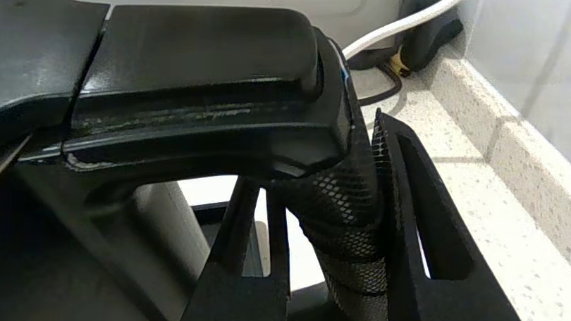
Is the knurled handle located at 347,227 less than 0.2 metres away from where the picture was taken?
yes

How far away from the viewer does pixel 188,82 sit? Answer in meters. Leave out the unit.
0.080

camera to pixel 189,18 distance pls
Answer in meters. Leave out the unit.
0.096

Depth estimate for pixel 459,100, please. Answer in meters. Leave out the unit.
0.402

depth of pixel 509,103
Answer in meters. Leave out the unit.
0.359

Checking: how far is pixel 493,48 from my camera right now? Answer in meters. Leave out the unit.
0.368

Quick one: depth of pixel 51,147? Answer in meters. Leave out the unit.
0.077

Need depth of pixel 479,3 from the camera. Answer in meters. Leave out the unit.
0.377

